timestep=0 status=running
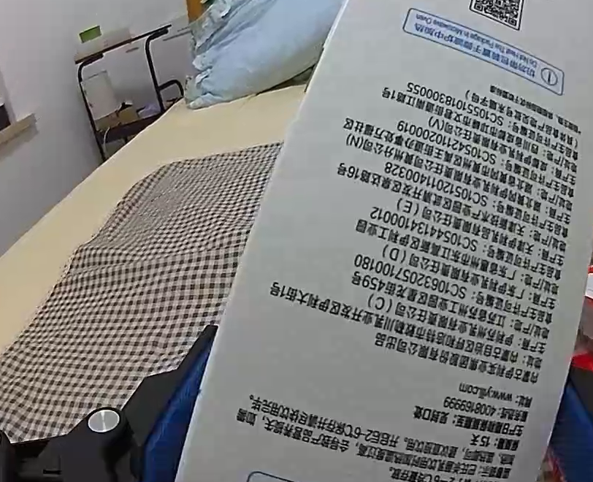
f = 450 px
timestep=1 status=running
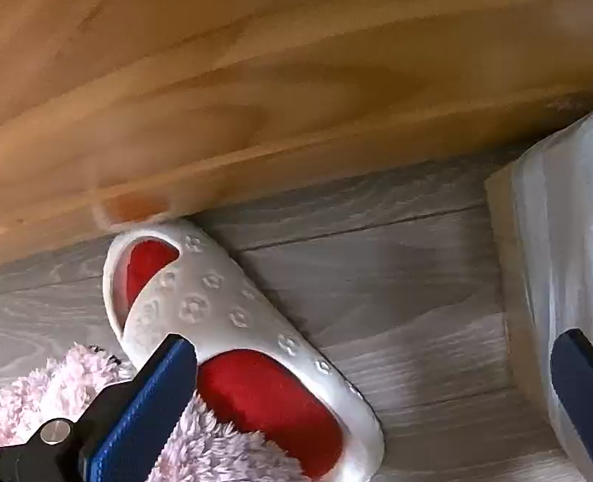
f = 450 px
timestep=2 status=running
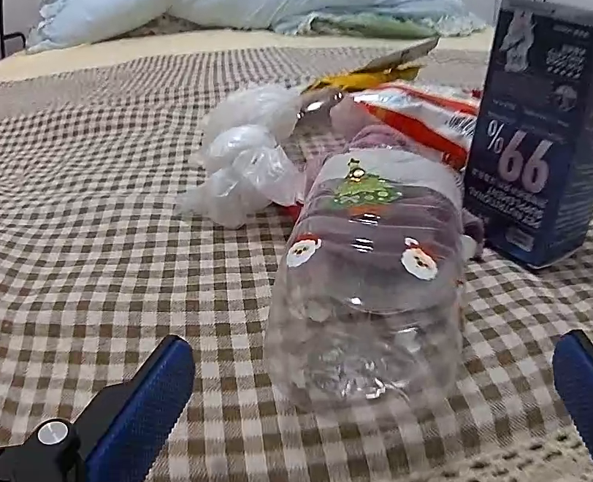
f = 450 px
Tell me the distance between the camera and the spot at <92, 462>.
That's 7.0 centimetres.

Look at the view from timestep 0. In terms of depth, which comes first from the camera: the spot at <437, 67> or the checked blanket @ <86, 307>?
Should be the spot at <437, 67>.

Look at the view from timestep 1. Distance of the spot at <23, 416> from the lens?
Depth: 14.2 centimetres.

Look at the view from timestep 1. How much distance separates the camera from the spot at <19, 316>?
It's 31.4 centimetres away.

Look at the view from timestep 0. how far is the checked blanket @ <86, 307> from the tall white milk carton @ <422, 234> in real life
Best guess: 55.3 centimetres.

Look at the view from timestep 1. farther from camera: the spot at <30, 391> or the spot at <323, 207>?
The farther one is the spot at <323, 207>.

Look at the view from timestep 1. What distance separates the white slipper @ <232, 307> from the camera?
Close to 22.5 centimetres.

